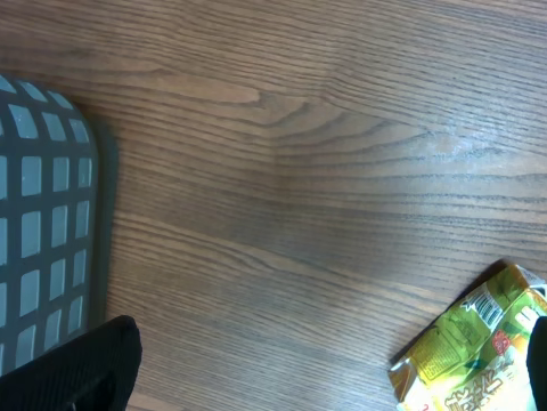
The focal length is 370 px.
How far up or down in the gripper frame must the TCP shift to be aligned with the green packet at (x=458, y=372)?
14.4 cm down.

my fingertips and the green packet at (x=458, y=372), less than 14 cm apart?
No.

